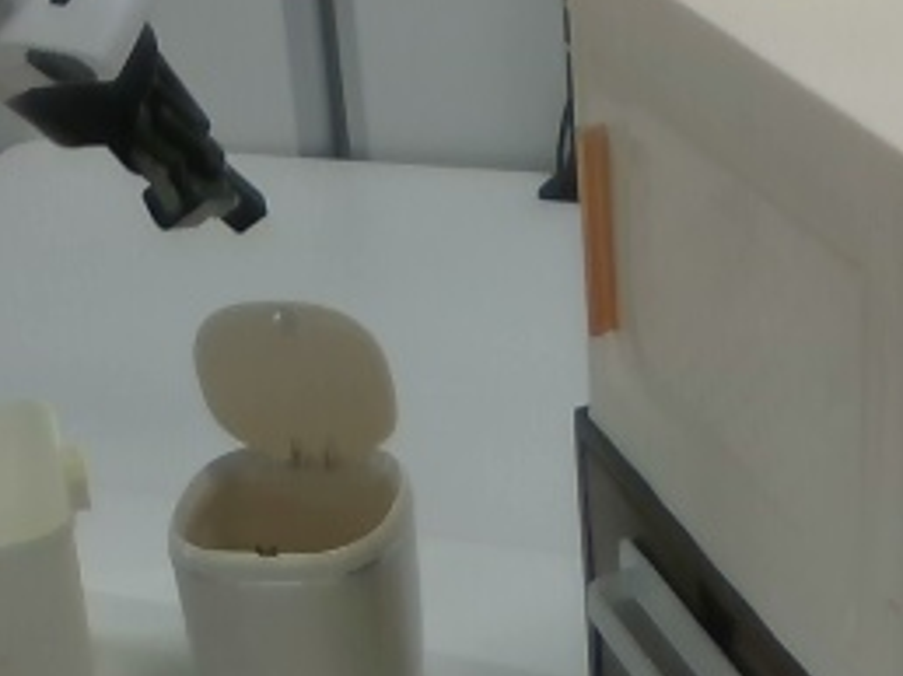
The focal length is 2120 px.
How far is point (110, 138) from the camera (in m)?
1.025
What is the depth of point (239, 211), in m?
1.118
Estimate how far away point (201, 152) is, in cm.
107.5
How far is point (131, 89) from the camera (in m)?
1.012
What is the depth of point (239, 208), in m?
1.116
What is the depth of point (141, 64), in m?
1.012
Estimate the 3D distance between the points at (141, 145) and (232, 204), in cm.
8.9
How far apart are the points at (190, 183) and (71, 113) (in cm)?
6.8
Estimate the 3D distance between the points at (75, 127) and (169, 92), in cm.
7.3
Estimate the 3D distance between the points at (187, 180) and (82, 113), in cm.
6.1
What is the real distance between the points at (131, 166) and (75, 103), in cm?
4.7
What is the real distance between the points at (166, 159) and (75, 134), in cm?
4.8
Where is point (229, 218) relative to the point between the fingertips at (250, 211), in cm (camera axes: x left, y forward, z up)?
1.1, -1.9, -0.7
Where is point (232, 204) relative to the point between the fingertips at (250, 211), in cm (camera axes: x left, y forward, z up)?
0.9, -2.7, -0.2
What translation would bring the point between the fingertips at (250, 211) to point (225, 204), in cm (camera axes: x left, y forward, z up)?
1.3, -2.6, -0.2
